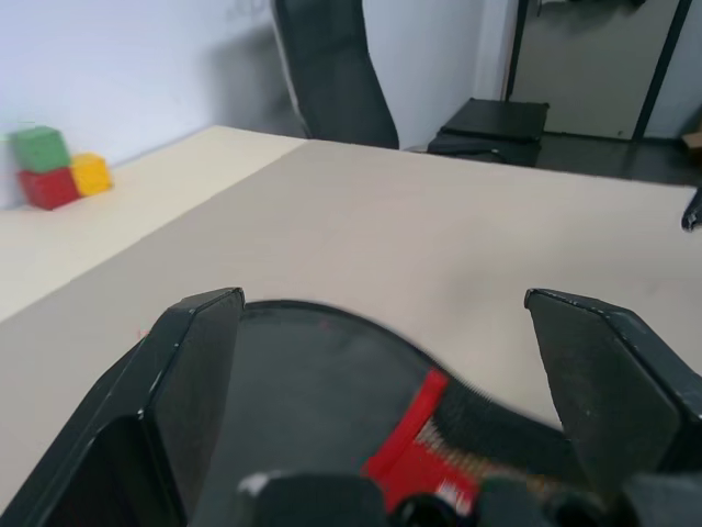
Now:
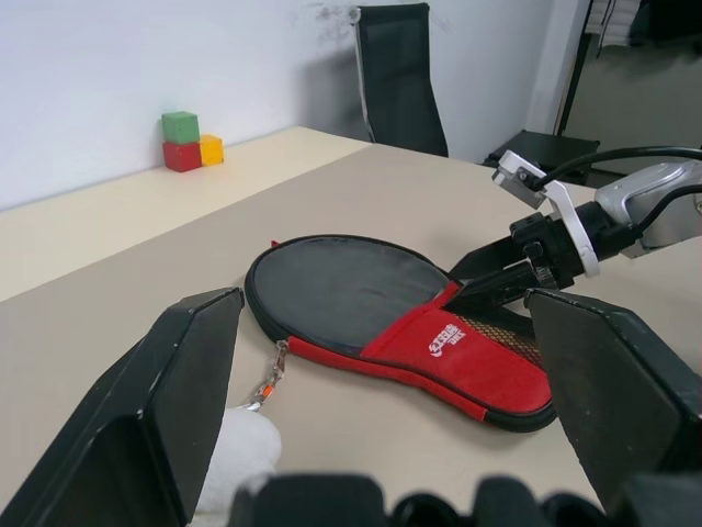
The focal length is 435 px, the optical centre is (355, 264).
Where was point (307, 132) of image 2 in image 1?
[227, 133]
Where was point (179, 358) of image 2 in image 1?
on the gripper
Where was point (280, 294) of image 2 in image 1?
hidden
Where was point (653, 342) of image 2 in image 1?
on the gripper
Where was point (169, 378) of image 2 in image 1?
on the gripper
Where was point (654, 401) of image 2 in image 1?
on the gripper
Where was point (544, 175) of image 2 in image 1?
moved
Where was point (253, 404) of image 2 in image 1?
out of view
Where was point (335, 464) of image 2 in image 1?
out of view
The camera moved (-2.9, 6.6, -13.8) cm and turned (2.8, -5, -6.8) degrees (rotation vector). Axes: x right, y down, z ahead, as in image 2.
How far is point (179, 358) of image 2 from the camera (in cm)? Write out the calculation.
Same point in image 1: it moves with the camera, so can't triangulate
Estimated depth: about 6.7 cm
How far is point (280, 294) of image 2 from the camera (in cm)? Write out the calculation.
Same point in image 1: hidden, so can't triangulate
Estimated depth: about 39.7 cm
